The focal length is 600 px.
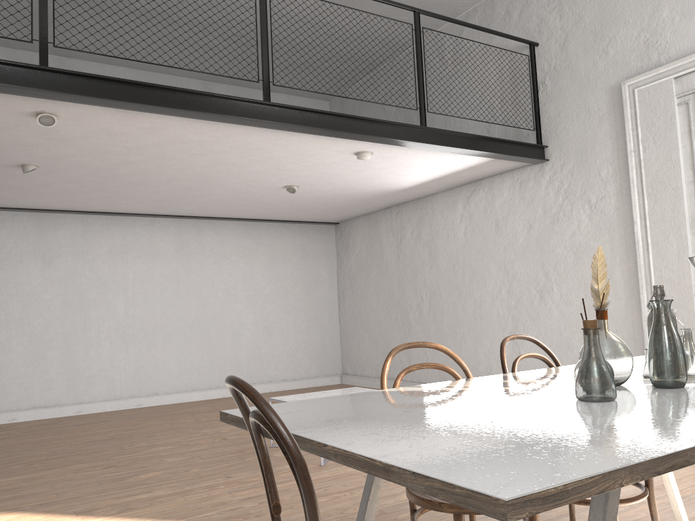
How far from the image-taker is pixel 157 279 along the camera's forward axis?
790 cm

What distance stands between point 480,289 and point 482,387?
485 centimetres

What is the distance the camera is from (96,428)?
6.21 m

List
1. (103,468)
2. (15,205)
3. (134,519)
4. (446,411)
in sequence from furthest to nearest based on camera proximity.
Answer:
(15,205) > (103,468) > (134,519) > (446,411)

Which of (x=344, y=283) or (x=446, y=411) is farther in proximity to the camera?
(x=344, y=283)

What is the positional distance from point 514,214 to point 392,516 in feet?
13.1

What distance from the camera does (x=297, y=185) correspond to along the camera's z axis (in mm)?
6518

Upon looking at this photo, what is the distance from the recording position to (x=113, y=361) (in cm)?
752

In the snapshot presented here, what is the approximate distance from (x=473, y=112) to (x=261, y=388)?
15.3 feet

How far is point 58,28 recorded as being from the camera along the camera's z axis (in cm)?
684

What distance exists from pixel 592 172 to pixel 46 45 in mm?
4487

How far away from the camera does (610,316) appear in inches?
210

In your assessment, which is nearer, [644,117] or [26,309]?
[644,117]

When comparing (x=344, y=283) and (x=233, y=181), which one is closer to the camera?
(x=233, y=181)

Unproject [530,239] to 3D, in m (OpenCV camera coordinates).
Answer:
(1.86, -0.26, 6.11)

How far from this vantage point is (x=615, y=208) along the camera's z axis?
17.4 feet

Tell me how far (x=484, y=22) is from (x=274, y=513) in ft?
21.0

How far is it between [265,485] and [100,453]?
4.09 meters

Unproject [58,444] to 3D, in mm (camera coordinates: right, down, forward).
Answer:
(-2627, 1619, 5462)

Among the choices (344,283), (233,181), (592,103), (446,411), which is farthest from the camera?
(344,283)

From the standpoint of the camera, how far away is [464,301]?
6924mm

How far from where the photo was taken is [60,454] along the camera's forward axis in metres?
4.98

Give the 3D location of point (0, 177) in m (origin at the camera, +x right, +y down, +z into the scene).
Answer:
(-3.21, -0.82, 5.56)
